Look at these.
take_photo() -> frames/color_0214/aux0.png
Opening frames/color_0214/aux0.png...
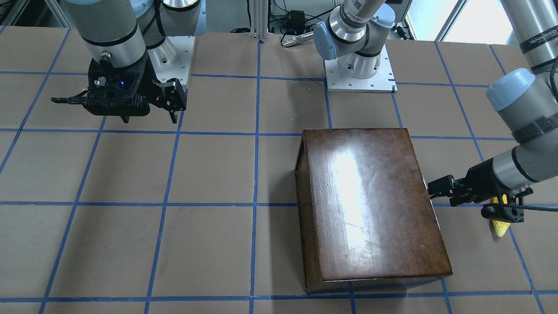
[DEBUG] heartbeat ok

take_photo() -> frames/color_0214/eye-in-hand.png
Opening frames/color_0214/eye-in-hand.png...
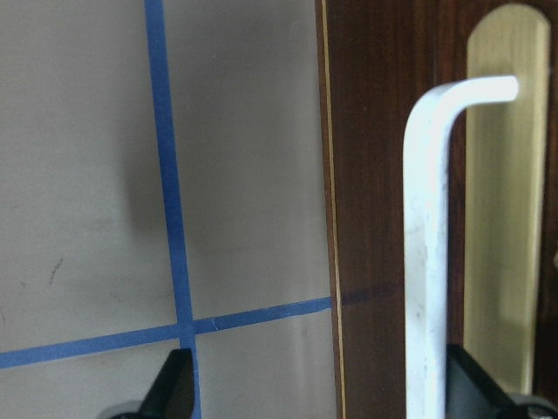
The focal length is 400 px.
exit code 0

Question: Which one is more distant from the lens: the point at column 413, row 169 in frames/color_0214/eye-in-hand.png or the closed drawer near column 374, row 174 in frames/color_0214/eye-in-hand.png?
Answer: closed drawer near column 374, row 174 in frames/color_0214/eye-in-hand.png

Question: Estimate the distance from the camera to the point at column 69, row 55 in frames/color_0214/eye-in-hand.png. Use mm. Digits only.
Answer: 223

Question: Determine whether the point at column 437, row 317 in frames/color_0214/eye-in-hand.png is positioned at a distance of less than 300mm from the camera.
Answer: Yes

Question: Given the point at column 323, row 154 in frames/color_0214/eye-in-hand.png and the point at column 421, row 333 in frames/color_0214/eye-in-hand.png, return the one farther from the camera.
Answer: point at column 323, row 154 in frames/color_0214/eye-in-hand.png

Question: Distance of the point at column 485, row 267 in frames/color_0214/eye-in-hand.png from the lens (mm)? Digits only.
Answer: 142

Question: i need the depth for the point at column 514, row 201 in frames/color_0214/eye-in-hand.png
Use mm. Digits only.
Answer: 127

